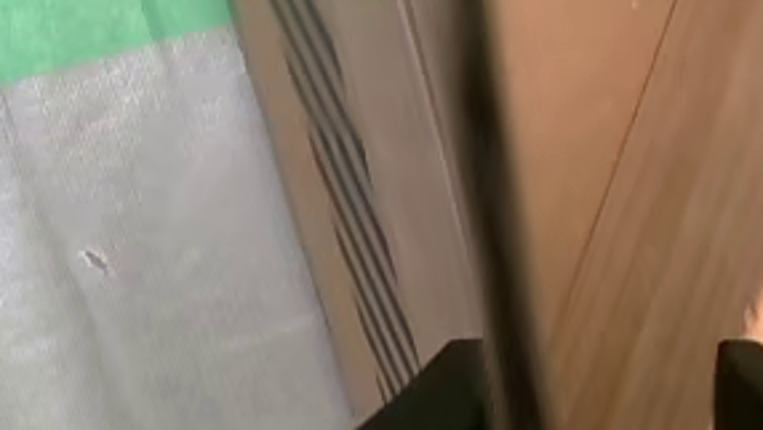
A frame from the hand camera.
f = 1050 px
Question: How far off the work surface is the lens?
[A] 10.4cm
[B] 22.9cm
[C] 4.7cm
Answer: [B]

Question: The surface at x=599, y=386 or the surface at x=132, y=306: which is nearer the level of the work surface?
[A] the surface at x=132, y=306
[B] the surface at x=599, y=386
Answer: [A]

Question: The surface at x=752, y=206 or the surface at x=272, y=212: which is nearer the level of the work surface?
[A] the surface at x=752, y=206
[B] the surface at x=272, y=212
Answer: [B]

